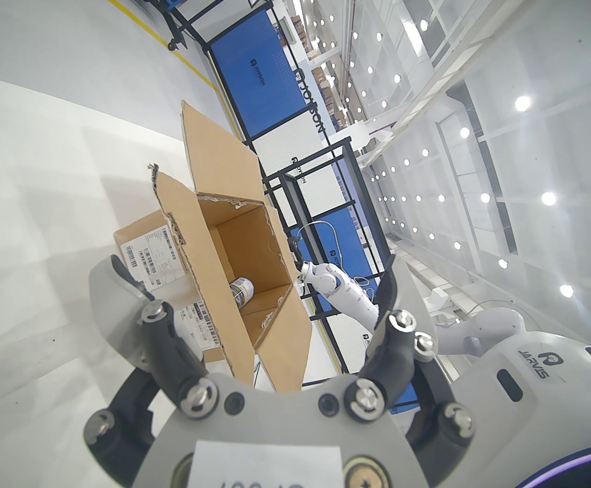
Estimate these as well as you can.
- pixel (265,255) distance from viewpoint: 60.0 cm
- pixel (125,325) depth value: 7.5 cm
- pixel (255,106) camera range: 312.0 cm
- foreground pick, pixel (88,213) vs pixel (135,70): Pixel (88,213)
